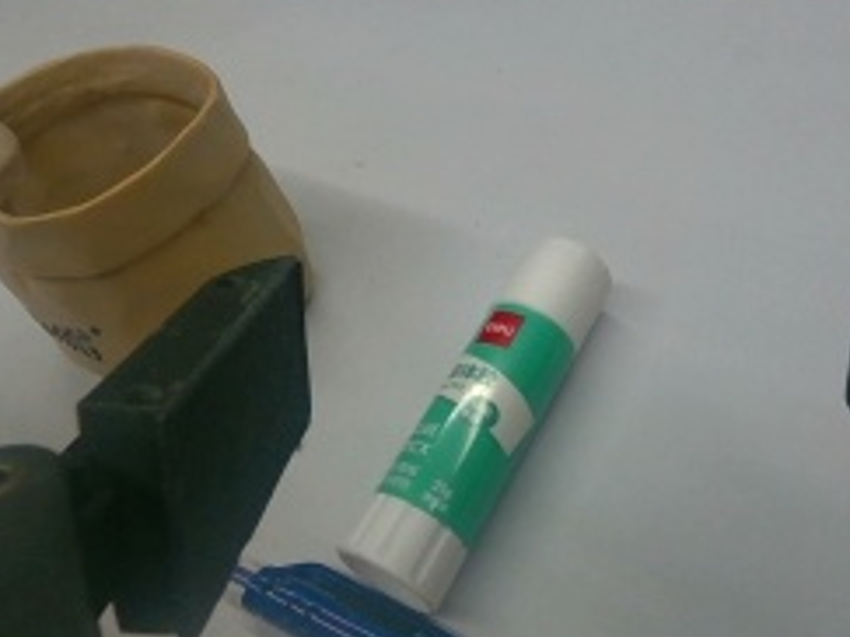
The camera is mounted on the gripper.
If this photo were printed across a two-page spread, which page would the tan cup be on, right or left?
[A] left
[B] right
A
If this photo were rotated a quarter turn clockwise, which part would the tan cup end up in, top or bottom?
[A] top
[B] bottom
A
